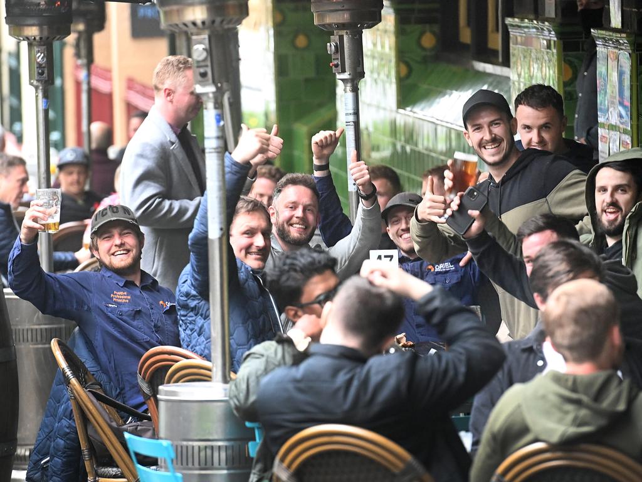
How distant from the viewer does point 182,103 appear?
15.5 m

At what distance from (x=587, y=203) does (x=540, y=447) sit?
477 centimetres

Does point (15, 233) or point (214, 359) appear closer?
point (214, 359)

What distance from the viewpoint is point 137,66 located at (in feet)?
173

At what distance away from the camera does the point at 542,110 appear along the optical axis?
14.5 m

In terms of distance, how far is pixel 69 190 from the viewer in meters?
23.3

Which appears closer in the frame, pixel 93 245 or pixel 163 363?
pixel 163 363

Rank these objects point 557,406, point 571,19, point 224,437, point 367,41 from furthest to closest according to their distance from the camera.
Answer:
1. point 367,41
2. point 571,19
3. point 224,437
4. point 557,406

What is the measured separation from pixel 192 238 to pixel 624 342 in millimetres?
1975

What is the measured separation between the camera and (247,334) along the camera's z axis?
11.1 meters

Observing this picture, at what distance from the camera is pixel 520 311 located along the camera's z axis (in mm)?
12758

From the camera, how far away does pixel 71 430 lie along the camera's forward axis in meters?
12.3

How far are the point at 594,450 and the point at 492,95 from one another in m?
6.09

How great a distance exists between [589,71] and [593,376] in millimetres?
9197

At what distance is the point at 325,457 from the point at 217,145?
1783 millimetres

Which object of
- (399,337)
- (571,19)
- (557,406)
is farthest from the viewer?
(571,19)

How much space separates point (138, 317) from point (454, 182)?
211 centimetres

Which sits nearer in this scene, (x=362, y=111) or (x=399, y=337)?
(x=399, y=337)

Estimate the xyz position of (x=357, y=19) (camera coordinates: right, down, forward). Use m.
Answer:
(0.18, -1.12, 14.25)

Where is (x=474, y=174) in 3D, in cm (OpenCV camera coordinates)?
(63, -27, 1159)

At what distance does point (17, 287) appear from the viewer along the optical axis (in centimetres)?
1287

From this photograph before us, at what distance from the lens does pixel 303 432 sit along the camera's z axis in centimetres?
793

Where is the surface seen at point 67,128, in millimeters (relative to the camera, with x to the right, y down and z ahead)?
(-5657, -2510, 62969)
